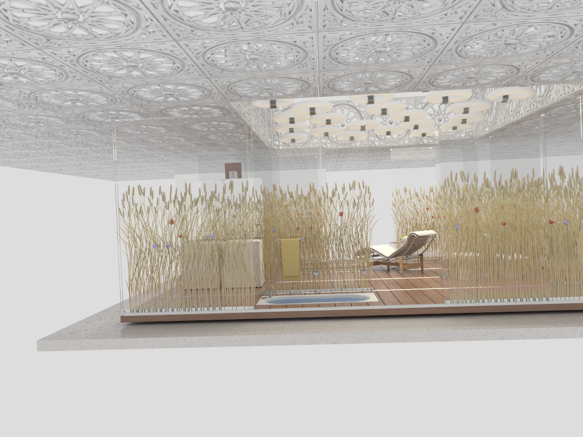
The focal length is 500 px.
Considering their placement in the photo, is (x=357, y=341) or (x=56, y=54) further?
(x=357, y=341)

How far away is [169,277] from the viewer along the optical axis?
22.1 feet

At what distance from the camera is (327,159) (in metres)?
7.83

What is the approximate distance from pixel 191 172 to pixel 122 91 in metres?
1.33

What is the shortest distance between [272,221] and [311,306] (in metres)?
1.72

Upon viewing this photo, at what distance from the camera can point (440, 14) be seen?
13.0 ft

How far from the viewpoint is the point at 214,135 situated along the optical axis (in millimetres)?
6674

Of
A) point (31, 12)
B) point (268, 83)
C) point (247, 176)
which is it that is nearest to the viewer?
point (31, 12)

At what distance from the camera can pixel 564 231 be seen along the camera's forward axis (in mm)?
6428

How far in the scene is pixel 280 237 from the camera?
790cm

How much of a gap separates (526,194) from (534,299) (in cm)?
134

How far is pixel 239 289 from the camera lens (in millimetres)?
6692

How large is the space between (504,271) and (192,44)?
4694mm

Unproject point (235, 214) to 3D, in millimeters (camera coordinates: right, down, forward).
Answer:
(-741, -56, 6674)

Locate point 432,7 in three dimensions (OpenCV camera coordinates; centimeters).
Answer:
(108, -161, 385)

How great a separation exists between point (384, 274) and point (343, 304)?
10.0 feet

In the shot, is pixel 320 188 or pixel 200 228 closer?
pixel 200 228

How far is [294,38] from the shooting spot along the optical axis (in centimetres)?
439

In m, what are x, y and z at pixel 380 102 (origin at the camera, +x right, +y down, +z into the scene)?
(1.45, -1.89, 8.19)

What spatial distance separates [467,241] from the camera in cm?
650

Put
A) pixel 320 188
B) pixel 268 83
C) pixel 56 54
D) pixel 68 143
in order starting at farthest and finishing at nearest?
pixel 68 143, pixel 320 188, pixel 268 83, pixel 56 54

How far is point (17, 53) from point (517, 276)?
20.0ft
